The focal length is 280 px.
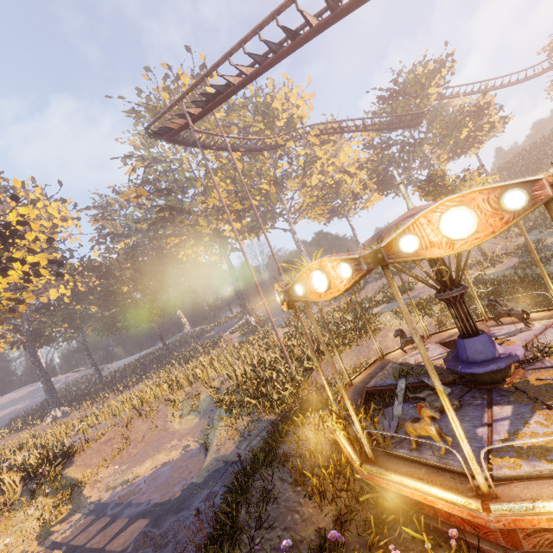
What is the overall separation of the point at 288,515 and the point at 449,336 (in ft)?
24.9

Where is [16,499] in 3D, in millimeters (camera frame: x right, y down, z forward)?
(-12134, 10438, 12922)

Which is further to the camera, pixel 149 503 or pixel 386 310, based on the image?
pixel 386 310

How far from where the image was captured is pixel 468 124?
99.9 ft

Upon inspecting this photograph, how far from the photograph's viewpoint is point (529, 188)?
301cm

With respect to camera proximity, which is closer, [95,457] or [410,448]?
[410,448]

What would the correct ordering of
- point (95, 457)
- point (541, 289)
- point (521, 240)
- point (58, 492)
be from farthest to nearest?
point (521, 240), point (95, 457), point (58, 492), point (541, 289)

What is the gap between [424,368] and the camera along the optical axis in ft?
25.4

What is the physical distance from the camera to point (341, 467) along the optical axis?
665 cm

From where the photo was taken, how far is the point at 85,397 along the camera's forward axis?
141ft

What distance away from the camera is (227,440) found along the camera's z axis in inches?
472

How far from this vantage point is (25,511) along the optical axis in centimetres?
1164

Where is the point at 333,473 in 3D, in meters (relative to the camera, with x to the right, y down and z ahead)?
(1.33, 4.57, 6.42)

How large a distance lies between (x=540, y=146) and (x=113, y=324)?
66411mm

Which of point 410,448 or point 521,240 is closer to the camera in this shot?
point 410,448

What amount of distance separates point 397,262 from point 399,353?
7.48 m

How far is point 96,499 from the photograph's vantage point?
41.7 ft

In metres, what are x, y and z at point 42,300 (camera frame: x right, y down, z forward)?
(-33.26, 3.38, 39.34)

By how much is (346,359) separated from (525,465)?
31.7ft

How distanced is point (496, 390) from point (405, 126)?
31.4 m

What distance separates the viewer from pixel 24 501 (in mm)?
12336

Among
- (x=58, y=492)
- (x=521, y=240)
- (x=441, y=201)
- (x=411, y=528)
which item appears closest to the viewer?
(x=441, y=201)

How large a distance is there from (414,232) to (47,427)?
45.9 metres
